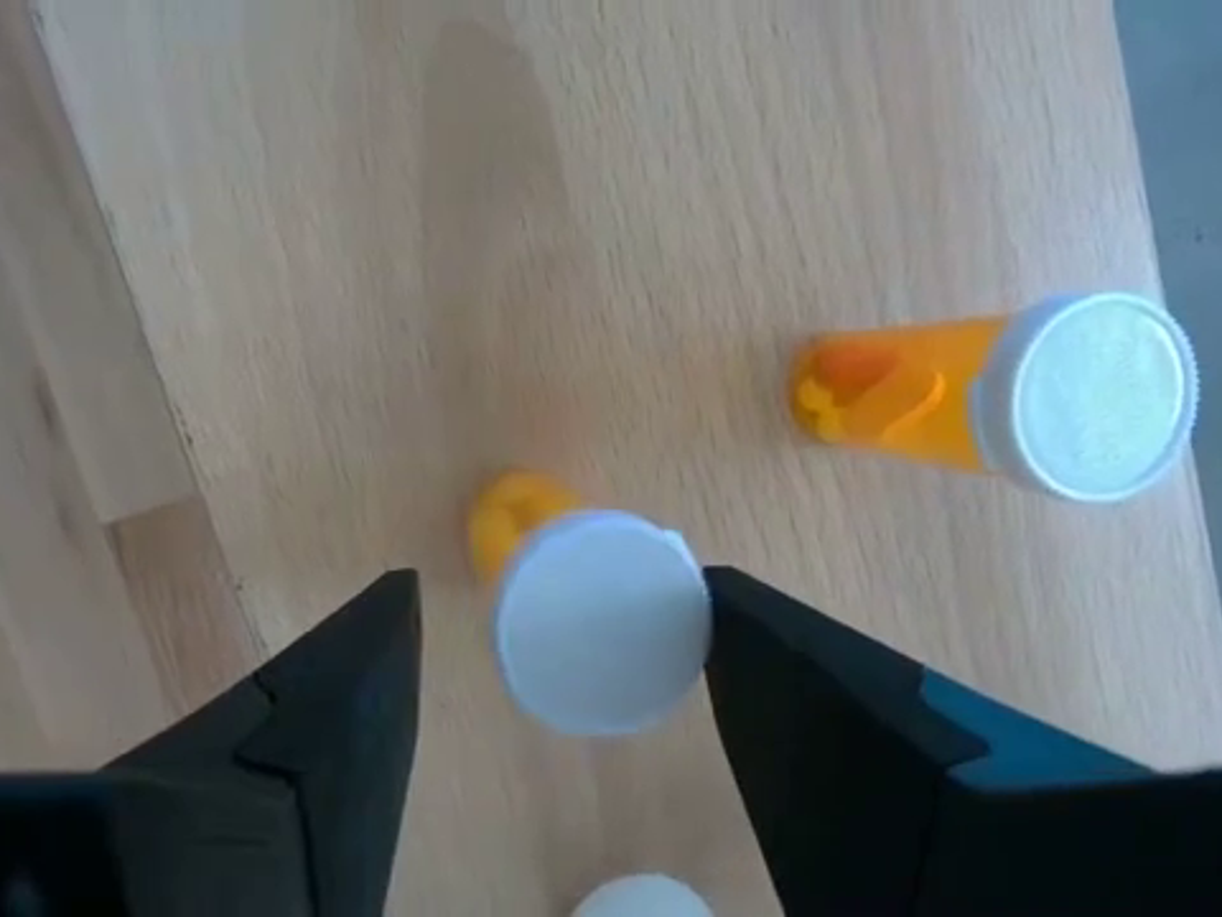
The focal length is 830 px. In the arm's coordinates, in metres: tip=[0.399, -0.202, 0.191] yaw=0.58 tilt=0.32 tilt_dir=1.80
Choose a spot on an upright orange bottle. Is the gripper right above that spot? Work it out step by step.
Upright orange bottle: pixel (581, 607)
Where the gripper would land: (573, 599)
Offset right in the image ≈ -0.003 m
Offset up in the image ≈ 0.003 m
Image right, in the arm's axes = (cos(yaw), sin(yaw)) = (cos(0.58), sin(0.58)) = (0.836, 0.548)
Image up, in the arm's axes = (-sin(yaw), cos(yaw)) = (-0.548, 0.836)
Move = offset right × image right + offset up × image up = -0.003 × (0.836, 0.548) + 0.003 × (-0.548, 0.836) = (-0.004, 0.001) m
Goal = tip + move = (0.399, -0.202) + (-0.004, 0.001) = (0.395, -0.201) m
Distance to move = √((-0.004)² + 0.001²) = 0.004 m
Lined up (within 0.02 m)? 0.004 < 0.02, so yes
